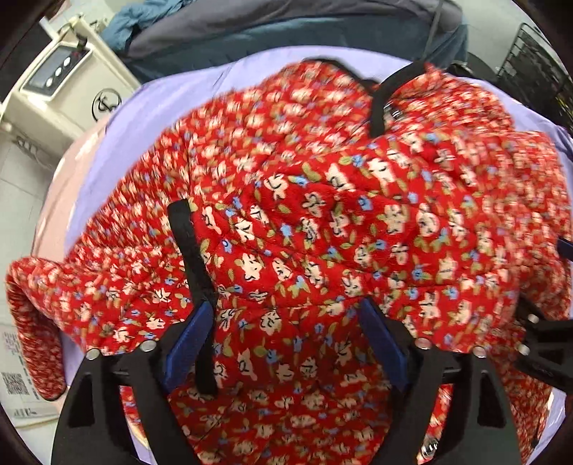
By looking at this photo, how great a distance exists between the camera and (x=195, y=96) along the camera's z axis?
0.722 feet

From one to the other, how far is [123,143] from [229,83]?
0.537ft

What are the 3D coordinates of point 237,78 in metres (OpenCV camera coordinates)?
(-0.061, -0.202, 0.213)

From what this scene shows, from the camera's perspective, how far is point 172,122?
8.26 inches

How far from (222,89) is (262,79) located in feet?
0.17

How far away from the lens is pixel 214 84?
221mm

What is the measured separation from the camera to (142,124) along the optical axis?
221 mm

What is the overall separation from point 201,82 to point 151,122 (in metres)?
0.09

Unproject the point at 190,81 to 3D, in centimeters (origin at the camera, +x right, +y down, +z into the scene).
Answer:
(-14.4, -24.0, 24.3)

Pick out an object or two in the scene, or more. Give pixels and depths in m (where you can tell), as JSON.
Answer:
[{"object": "lilac sheet", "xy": [151, 118], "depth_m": 0.221}, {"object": "red floral jacket", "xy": [322, 232]}]

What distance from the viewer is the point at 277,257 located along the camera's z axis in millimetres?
112

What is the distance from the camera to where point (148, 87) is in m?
0.25

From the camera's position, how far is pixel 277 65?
206mm

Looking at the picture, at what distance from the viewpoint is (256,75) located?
0.21 metres
